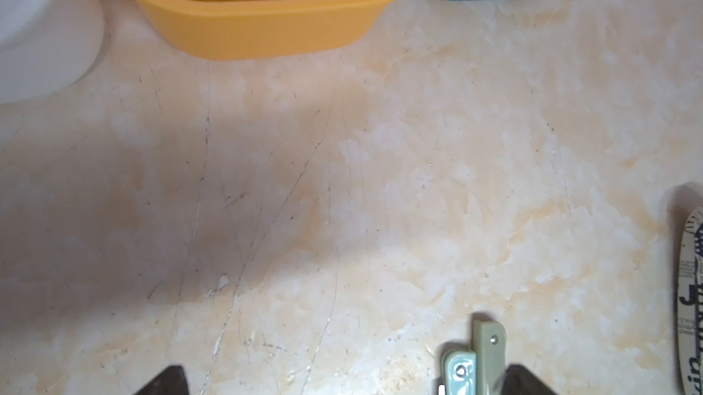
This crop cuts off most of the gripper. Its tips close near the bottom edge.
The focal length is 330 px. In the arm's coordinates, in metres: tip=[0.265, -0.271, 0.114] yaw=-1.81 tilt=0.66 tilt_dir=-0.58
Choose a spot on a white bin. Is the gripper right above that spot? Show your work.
White bin: pixel (14, 39)
Spot straight below the gripper: (296, 315)
Gap right in the picture ≈ -0.114 m
Gap up in the picture ≈ 0.109 m
Picture right, in the arm's axes = (cos(yaw), sin(yaw)) = (cos(-1.81), sin(-1.81)) = (-0.237, -0.972)
Picture up, in the arm's axes = (-sin(yaw), cos(yaw)) = (0.972, -0.237)
Move = gap right × picture right + gap up × picture up = -0.114 × (-0.237, -0.972) + 0.109 × (0.972, -0.237) = (0.133, 0.085) m
New position = tip + move = (0.265, -0.271) + (0.133, 0.085) = (0.398, -0.186) m
Distance to move = √(0.133² + 0.085²) = 0.158 m
Lined up (within 0.02 m)? 0.158 ≥ 0.02, so no
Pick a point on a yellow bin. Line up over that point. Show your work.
Yellow bin: pixel (319, 9)
Spot straight below the gripper: (296, 315)
Gap right in the picture ≈ 0.001 m
Gap up in the picture ≈ 0.136 m
Picture right, in the arm's axes = (cos(yaw), sin(yaw)) = (cos(-1.81), sin(-1.81)) = (-0.237, -0.972)
Picture up, in the arm's axes = (-sin(yaw), cos(yaw)) = (0.972, -0.237)
Move = gap right × picture right + gap up × picture up = 0.001 × (-0.237, -0.972) + 0.136 × (0.972, -0.237) = (0.132, -0.033) m
New position = tip + move = (0.265, -0.271) + (0.132, -0.033) = (0.397, -0.304) m
Distance to move = √(0.132² + (-0.033)²) = 0.136 m
Lined up already (within 0.02 m)? 0.136 ≥ 0.02, so no
